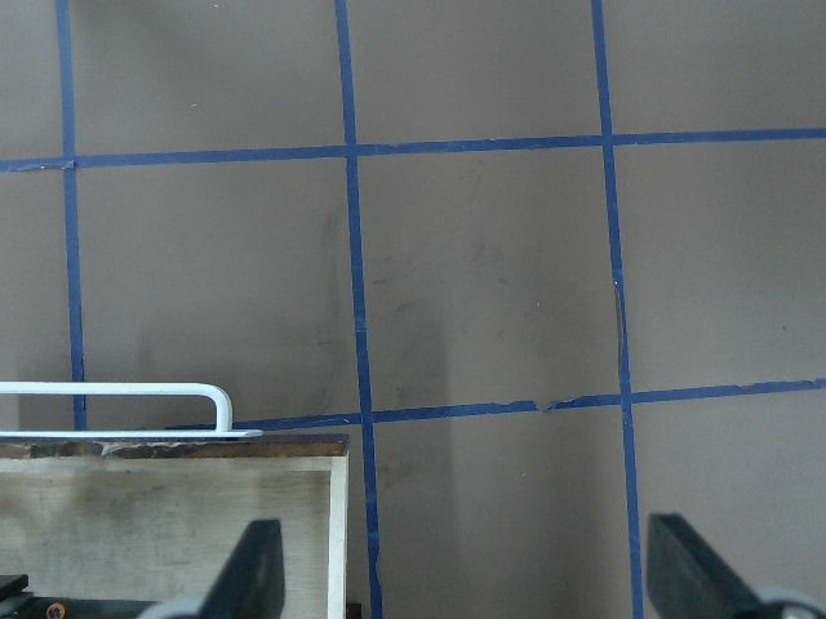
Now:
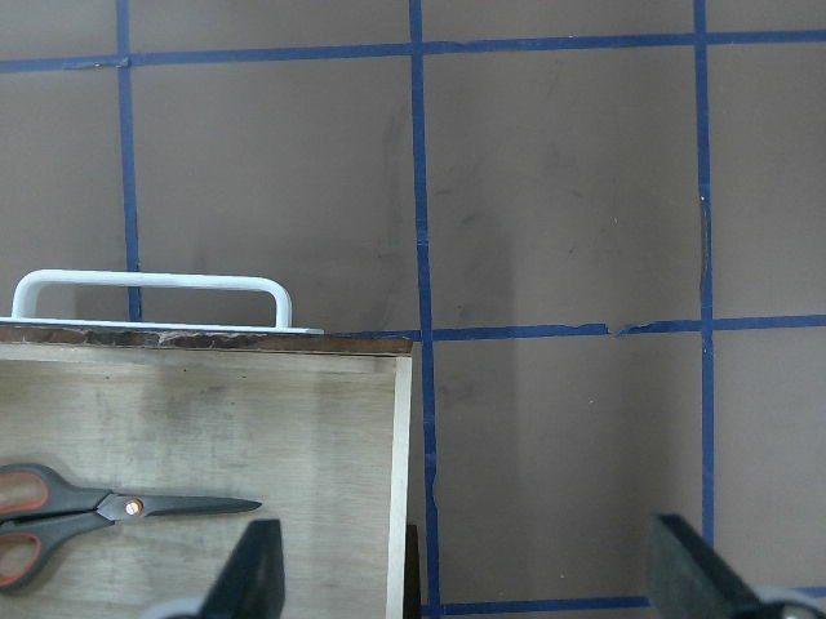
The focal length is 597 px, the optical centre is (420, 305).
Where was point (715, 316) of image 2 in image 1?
[633, 390]
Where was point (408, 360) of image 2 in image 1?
[342, 458]
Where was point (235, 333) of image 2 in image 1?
[176, 441]
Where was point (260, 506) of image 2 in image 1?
hidden
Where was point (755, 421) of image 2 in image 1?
[674, 486]
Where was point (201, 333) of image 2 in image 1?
[143, 443]
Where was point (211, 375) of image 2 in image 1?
[153, 475]
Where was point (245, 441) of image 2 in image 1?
[188, 539]
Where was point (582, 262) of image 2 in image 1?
[510, 343]
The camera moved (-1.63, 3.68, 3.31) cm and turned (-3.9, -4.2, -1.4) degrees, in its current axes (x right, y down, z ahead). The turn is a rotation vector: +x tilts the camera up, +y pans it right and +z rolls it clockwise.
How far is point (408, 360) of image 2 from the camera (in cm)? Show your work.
In image 1: (342, 458)
Lens distortion: small
Corrected for the turn = (342, 458) rotated by (3.9, 4.2, 1.4) degrees = (384, 413)
Shift in y = 413 - 360 = 53 px
Pixels from centre = 413 - 305 = 108 px
Depth = (focal length * move down - pixels from centre * move ahead) / shift = (597 * 3.68 - 108 * 3.31) / 53 = (2196.96 - 357.48) / 53 = 1839.48 / 53 = 34.7 cm
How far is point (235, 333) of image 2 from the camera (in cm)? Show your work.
In image 1: (176, 441)
Lens distortion: small
Corrected for the turn = (176, 441) rotated by (3.9, 4.2, 1.4) degrees = (226, 391)
Shift in y = 391 - 333 = 58 px
Pixels from centre = 391 - 305 = 86 px
Depth = (focal length * move down - pixels from centre * move ahead) / shift = (597 * 3.68 - 86 * 3.31) / 58 = (2196.96 - 284.66) / 58 = 1912.3 / 58 = 33.0 cm
